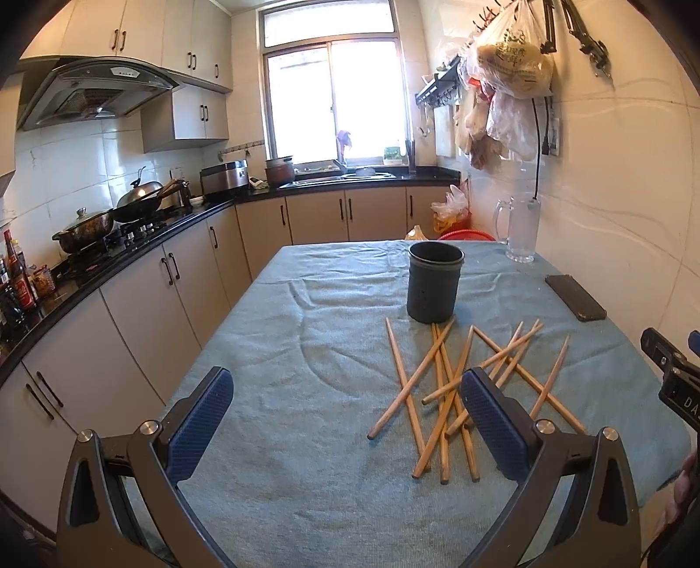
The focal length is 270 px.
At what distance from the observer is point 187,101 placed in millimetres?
1180

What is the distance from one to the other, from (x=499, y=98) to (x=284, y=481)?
1019 millimetres

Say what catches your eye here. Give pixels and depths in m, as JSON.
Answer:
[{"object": "dark cup", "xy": [434, 282], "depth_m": 0.345}, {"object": "bench", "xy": [279, 437], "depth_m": 0.229}]

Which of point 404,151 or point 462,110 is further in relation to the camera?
point 404,151

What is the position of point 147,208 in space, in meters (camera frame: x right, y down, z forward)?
(-0.993, -0.411, 1.013)

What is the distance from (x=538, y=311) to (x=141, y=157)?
2039mm

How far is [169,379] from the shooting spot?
917 millimetres

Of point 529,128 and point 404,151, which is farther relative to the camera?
point 404,151

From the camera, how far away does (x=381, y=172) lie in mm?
1864

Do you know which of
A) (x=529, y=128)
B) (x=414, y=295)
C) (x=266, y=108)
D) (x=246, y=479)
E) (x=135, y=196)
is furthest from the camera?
(x=266, y=108)

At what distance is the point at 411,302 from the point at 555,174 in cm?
64.9

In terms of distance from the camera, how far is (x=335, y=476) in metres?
0.191

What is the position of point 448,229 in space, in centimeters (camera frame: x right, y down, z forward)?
(53.4, -32.6, 133.1)

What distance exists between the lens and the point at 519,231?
0.530 meters

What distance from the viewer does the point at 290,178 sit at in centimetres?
184.9

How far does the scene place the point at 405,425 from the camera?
236mm

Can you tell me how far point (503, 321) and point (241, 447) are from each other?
388mm

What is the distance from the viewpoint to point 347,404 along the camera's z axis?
26.5 centimetres
